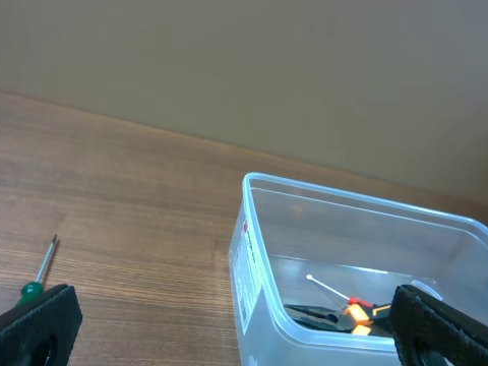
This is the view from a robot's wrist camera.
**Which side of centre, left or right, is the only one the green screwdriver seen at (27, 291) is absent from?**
right

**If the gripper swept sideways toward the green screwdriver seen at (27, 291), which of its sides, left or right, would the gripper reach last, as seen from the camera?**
left

